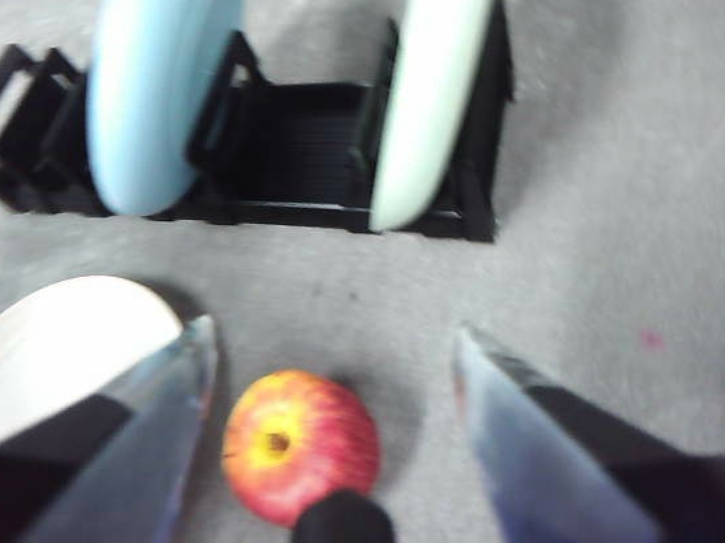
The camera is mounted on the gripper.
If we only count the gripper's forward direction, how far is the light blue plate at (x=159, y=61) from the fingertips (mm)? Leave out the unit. 183
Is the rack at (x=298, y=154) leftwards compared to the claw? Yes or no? Yes.
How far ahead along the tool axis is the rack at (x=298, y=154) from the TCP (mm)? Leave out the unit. 302
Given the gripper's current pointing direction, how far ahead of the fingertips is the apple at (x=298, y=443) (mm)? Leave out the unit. 94
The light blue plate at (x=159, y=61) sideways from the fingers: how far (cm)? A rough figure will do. left 8
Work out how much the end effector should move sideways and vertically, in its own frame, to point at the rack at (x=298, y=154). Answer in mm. left 24 / down 36
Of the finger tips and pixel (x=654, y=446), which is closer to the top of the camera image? The finger tips.
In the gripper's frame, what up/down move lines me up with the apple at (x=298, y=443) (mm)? down 112
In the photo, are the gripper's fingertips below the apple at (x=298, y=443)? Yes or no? No.
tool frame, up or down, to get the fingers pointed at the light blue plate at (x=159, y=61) up
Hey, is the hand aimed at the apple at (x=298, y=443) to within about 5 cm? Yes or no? No.
